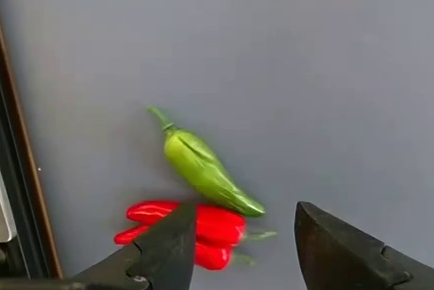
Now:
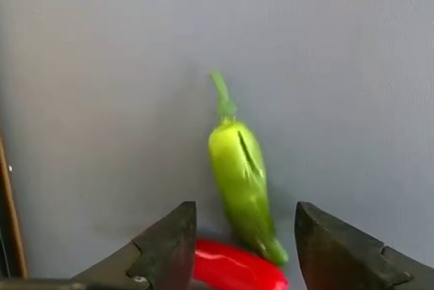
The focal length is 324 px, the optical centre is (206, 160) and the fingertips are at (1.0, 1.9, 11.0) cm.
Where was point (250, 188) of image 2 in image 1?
[206, 171]
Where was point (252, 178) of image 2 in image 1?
[206, 164]
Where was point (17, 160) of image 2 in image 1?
[44, 163]
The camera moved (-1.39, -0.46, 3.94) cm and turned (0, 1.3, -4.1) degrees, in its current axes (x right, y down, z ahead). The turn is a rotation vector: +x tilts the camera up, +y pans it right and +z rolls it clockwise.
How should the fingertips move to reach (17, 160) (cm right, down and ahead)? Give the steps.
Same point in image 1: (44, 163)
Lens distortion: small
With the camera's turn undone = (44, 163) rotated by (0, -1.3, 4.1) degrees = (35, 151)
Parallax in x = 35 - 17 = 18 px
Pixels from centre = 35 - 206 = -171 px
Depth = (focal length * move right - pixels from centre * move ahead) / parallax = (324 * (-1.39) - (-171) * 3.94) / 18 = (-450.36 - (-673.74)) / 18 = 223.38 / 18 = 12.4 cm
Right of the camera = (x - centre x) * depth / focal length = (17 - 206) * 12.4 / 324 = -7.2 cm
Down from the camera = (y - centre y) * depth / focal length = (160 - 160) * 12.4 / 324 = 0.0 cm
From the fingertips = (right, down, depth) - fingertips = (-7.2, 0.0, 12.4) - (1.0, 1.9, 11.0) = (-8.2, -1.9, 1.4) cm
Is that point where the fingertips would close? no
